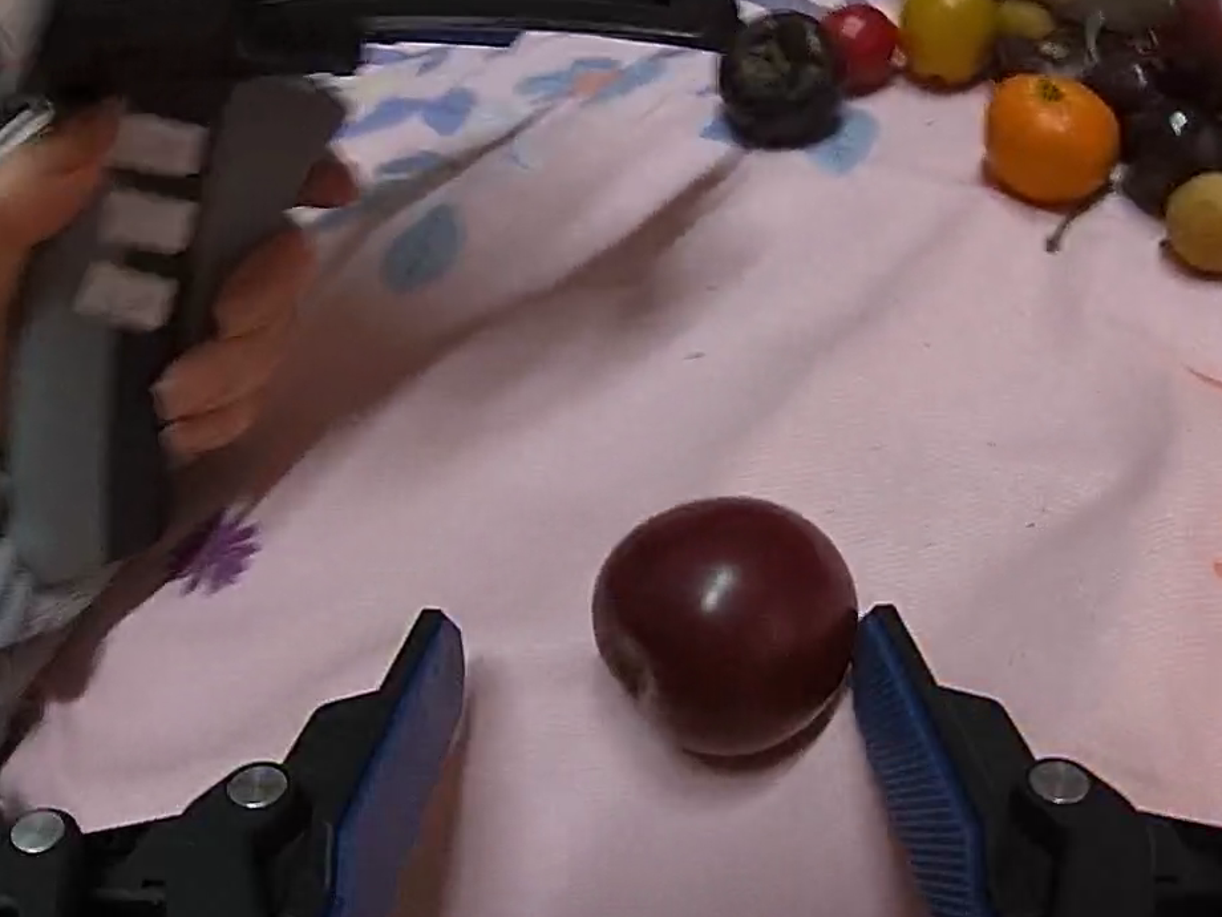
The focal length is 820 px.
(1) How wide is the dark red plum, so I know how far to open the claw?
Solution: 0.04 meters.
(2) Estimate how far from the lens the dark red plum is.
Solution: 0.11 meters.
